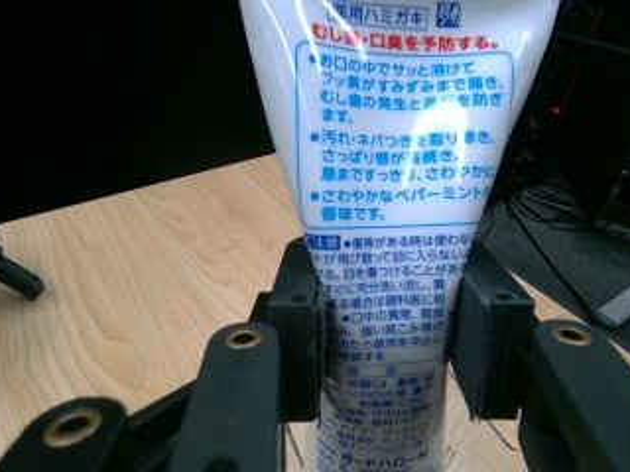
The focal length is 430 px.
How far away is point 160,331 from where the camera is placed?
35.9cm

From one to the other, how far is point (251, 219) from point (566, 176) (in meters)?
1.92

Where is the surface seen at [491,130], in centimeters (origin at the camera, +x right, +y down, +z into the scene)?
(3.1, -1.9, 7.3)

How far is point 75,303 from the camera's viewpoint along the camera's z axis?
1.252 feet

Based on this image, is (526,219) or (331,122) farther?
(526,219)

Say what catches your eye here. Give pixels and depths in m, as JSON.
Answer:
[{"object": "white toothpaste tube", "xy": [402, 156], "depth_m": 0.074}]

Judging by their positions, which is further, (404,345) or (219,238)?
(219,238)

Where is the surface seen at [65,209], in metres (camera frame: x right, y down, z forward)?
(-0.273, -0.029, 0.489)

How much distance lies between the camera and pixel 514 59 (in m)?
0.07

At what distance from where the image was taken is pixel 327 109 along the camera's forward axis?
0.07 meters

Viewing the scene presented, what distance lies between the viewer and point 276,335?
7.0 cm

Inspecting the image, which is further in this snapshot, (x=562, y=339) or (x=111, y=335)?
(x=111, y=335)

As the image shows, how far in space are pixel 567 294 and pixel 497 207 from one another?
52.8 centimetres

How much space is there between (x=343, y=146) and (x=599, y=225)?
1974mm

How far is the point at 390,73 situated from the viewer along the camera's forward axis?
0.230 ft

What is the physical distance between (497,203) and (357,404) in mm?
1925

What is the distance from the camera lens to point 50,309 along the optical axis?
1.233 feet

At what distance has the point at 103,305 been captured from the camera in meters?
0.38
